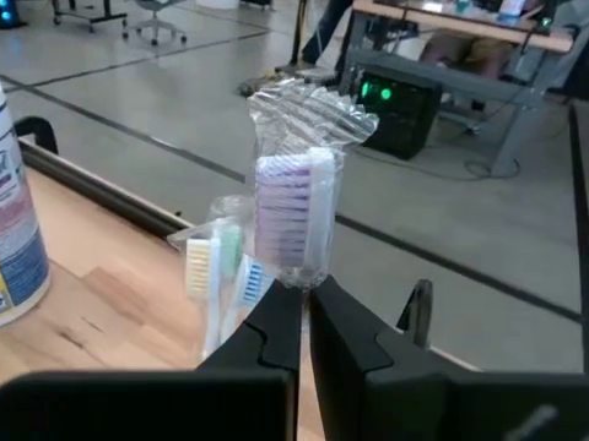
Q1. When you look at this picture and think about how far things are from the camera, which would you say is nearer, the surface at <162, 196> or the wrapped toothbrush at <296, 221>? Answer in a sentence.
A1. Depth-wise, of the surface at <162, 196> and the wrapped toothbrush at <296, 221>, the nearer is the wrapped toothbrush at <296, 221>.

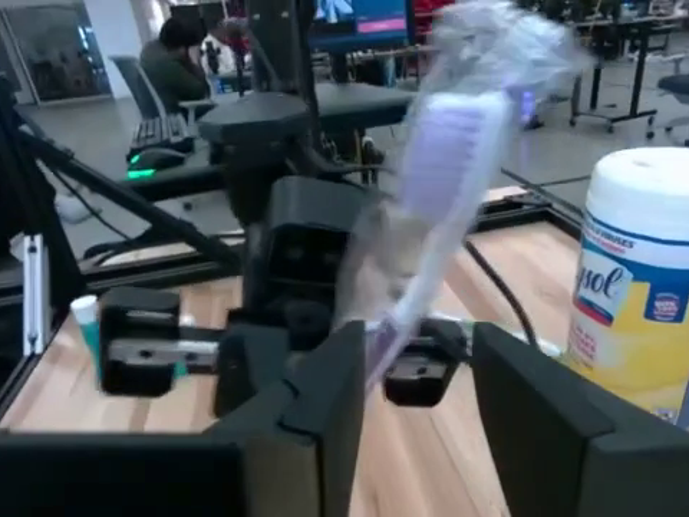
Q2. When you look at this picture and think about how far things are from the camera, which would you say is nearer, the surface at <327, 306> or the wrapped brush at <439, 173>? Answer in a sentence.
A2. Depth-wise, of the surface at <327, 306> and the wrapped brush at <439, 173>, the nearer is the wrapped brush at <439, 173>.

